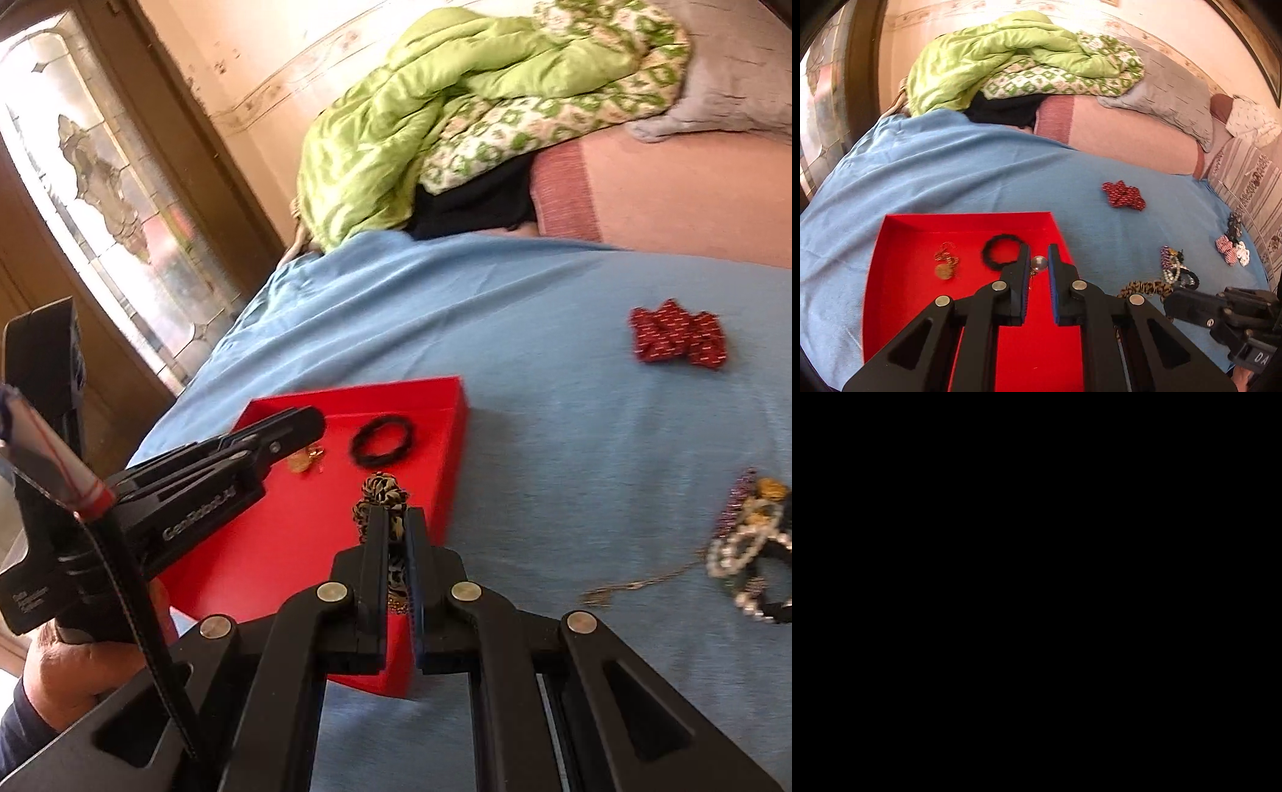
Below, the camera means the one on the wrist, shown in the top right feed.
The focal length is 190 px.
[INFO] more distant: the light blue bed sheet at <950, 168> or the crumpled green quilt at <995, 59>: The crumpled green quilt.
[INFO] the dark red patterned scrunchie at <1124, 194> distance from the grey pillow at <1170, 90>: 56.1 cm.
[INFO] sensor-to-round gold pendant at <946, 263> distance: 19.5 cm.
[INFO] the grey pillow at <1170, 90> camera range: 49.8 cm.
